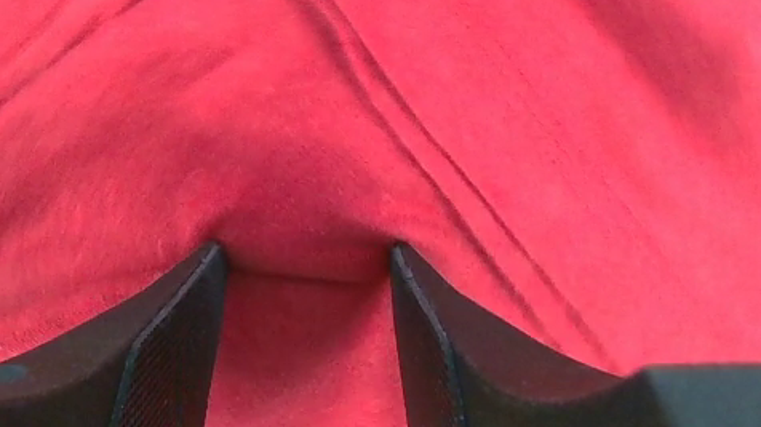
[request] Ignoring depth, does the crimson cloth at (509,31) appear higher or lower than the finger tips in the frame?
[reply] higher
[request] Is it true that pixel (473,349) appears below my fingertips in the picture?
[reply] yes
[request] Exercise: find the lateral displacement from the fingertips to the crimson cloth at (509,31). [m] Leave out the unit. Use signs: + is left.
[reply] -0.05
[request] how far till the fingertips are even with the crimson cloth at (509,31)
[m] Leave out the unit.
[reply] 0.03
